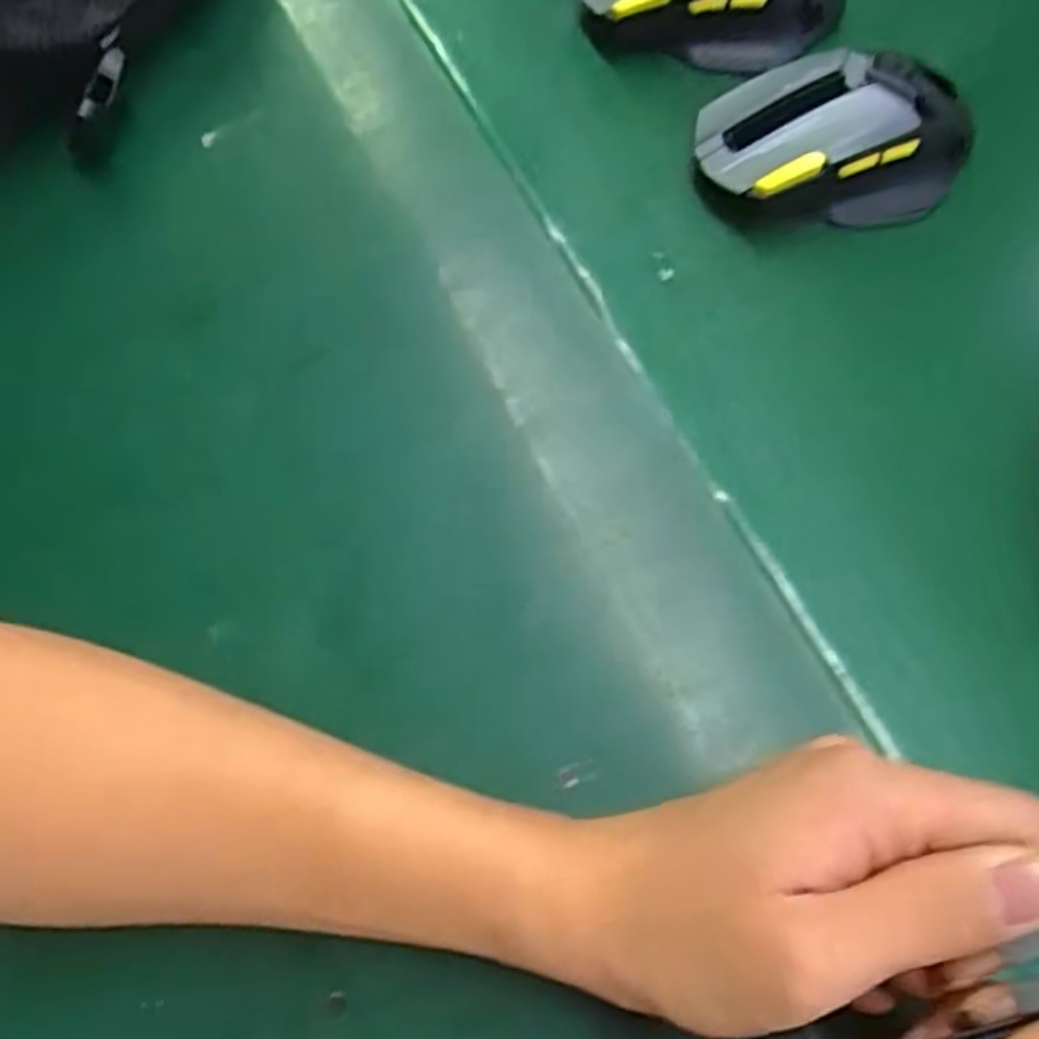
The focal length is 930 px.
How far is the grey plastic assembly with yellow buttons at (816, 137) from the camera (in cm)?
37.8
